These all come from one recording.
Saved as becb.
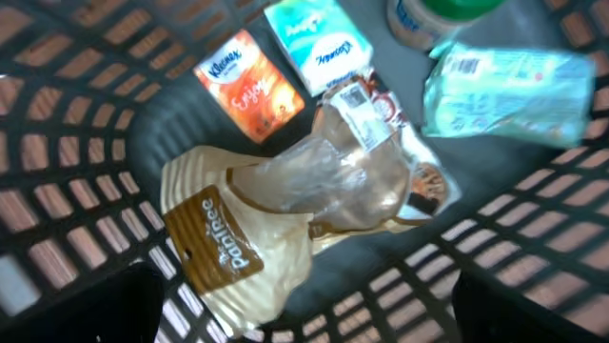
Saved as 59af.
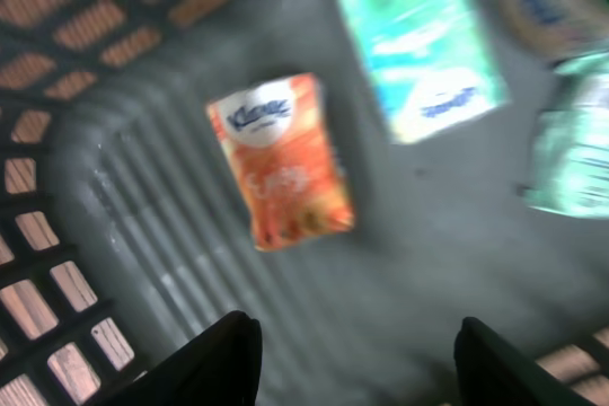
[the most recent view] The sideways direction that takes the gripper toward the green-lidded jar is right.
